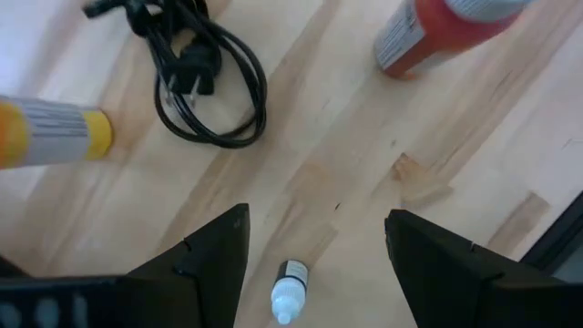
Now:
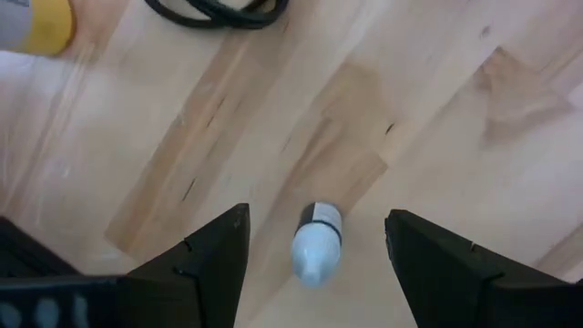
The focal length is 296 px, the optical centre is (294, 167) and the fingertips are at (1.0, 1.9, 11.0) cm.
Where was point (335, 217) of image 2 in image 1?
[302, 271]
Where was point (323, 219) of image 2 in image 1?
[293, 274]
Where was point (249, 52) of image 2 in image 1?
[238, 157]
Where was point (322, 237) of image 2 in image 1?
[292, 289]
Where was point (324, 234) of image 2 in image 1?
[294, 286]
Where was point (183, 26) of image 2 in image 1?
[189, 141]
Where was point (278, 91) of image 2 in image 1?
[259, 183]
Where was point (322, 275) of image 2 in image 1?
[291, 319]
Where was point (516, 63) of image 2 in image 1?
[415, 163]
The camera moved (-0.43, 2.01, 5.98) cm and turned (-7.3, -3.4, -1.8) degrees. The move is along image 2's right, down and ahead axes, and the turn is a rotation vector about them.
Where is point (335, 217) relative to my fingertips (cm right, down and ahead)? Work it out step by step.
Same point in image 1: (302, 271)
Lens distortion: small
Without the rotation = (302, 271) rotated by (7.3, 3.4, 1.8) degrees = (316, 231)
Shift in x = 316 - 335 = -19 px
Pixels from centre = 316 - 294 = 22 px
Depth = (focal length * move right - pixels from centre * move ahead) / shift = (296 * (-0.43) - 22 * 5.98) / (-19) = (-127.28 - 131.56) / (-19) = -258.84 / (-19) = 13.6 cm
Right of the camera = (x - centre x) * depth / focal length = (335 - 294) * 13.6 / 296 = 1.9 cm
Down from the camera = (y - centre y) * depth / focal length = (217 - 167) * 13.6 / 296 = 2.3 cm
From the fingertips = (right, down, depth) - fingertips = (1.9, 2.3, 13.6) - (1.0, 1.9, 11.0) = (0.9, 0.4, 2.6) cm
Would closing now pinch that exact spot? no
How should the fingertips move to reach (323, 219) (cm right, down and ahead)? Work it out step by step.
Same point in image 1: (293, 274)
Lens distortion: small
Without the rotation = (293, 274) rotated by (7.3, 3.4, 1.8) degrees = (308, 233)
Shift in x = 308 - 323 = -15 px
Pixels from centre = 308 - 294 = 14 px
Depth = (focal length * move right - pixels from centre * move ahead) / shift = (296 * (-0.43) - 14 * 5.98) / (-15) = (-127.28 - 83.72) / (-15) = -211 / (-15) = 14.1 cm
Right of the camera = (x - centre x) * depth / focal length = (323 - 294) * 14.1 / 296 = 1.4 cm
Down from the camera = (y - centre y) * depth / focal length = (219 - 167) * 14.1 / 296 = 2.5 cm
From the fingertips = (right, down, depth) - fingertips = (1.4, 2.5, 14.1) - (1.0, 1.9, 11.0) = (0.4, 0.6, 3.1) cm
Would closing now pinch that exact spot? no
